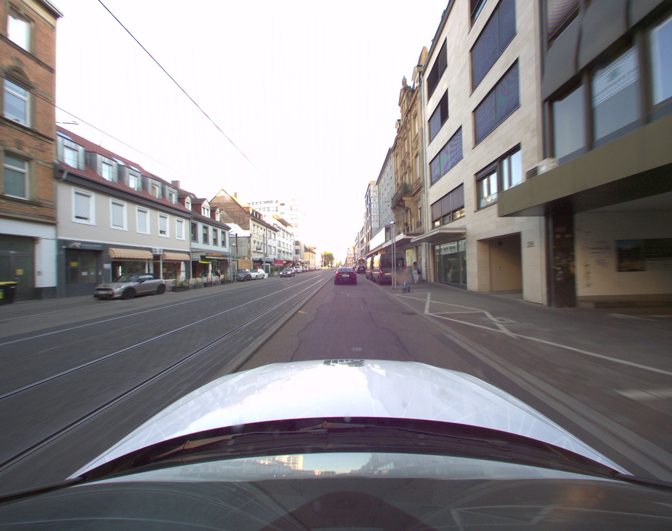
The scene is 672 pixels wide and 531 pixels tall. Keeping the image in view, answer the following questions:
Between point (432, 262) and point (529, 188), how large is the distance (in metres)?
12.5

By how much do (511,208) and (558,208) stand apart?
1.84m

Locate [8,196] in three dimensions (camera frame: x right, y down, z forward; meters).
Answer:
(-16.53, -3.32, 12.52)

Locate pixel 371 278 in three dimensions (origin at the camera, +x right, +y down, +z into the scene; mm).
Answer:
(3197, 1461, 26183)

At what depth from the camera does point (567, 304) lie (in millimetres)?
7971

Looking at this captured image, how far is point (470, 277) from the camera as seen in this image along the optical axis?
1337cm

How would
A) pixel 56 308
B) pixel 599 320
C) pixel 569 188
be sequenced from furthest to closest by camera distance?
pixel 56 308 > pixel 599 320 > pixel 569 188

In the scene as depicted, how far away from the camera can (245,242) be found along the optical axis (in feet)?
145

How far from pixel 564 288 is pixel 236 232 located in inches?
1764

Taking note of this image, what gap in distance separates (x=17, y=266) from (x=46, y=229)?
7.45 feet

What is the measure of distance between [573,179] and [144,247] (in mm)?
26149

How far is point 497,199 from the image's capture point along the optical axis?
826 centimetres

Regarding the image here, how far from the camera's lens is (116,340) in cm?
520

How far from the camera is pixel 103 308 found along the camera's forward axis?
11594 millimetres

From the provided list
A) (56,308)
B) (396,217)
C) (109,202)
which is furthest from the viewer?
(396,217)

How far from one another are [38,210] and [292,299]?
48.9ft

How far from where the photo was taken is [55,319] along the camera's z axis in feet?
29.5

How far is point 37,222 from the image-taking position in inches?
530

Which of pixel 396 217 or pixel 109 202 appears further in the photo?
pixel 396 217

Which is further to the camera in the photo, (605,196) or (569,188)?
(605,196)

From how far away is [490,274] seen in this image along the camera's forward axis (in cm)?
1271

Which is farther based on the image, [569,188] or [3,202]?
[3,202]

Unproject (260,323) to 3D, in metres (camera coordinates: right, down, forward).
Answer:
(-2.06, 1.51, 6.44)
